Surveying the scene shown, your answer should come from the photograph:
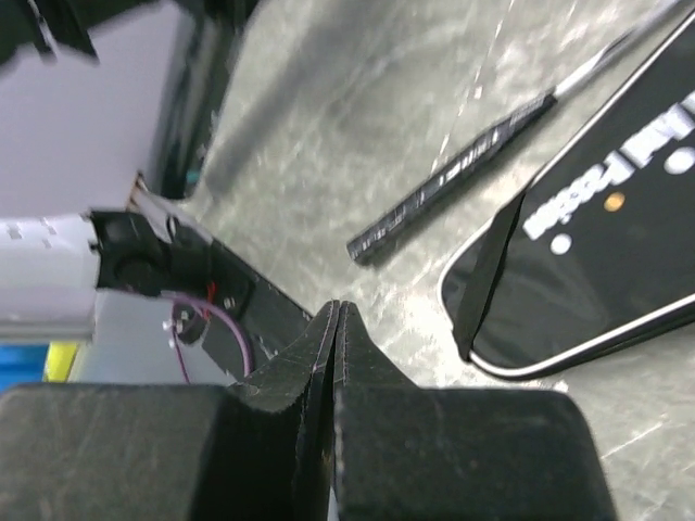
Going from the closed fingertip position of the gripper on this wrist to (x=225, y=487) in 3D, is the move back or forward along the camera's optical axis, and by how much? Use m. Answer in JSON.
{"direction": "back", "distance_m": 0.113}

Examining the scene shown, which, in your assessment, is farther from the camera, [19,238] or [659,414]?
[19,238]

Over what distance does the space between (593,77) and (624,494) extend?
283 mm

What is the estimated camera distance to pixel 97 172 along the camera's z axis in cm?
69.2

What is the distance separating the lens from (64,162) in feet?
2.151

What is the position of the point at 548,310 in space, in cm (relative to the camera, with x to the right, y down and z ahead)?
(12.1, 3.3, 26.6)

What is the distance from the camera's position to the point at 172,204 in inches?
25.99

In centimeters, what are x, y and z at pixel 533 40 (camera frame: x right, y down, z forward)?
(14.3, -17.5, 34.0)

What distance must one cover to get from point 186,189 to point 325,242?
0.224 metres

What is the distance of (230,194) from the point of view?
1.859 ft

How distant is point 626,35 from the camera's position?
0.297 metres

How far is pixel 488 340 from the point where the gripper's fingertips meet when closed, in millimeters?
168

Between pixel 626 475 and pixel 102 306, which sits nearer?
pixel 626 475

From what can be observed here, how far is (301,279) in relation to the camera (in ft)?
1.518

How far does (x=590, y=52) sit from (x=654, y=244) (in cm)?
16.1

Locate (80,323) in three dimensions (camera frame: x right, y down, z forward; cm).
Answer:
(-48.9, 11.7, 75.1)

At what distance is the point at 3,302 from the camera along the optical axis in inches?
26.43

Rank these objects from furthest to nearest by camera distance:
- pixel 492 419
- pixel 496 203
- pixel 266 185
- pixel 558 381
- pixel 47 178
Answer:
pixel 47 178
pixel 266 185
pixel 496 203
pixel 558 381
pixel 492 419

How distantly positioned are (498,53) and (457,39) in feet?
0.155

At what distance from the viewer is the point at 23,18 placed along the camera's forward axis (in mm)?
269

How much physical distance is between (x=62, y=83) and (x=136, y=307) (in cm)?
34.8

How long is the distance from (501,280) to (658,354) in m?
0.103

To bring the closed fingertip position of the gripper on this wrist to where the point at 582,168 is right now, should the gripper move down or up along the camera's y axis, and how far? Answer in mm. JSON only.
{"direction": "up", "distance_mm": 76}

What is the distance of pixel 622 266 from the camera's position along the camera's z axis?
24.7cm

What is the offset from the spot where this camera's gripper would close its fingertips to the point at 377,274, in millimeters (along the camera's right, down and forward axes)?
(26, -4, 252)

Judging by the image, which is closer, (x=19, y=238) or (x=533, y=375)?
(x=533, y=375)

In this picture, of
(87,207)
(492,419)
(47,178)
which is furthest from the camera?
(87,207)
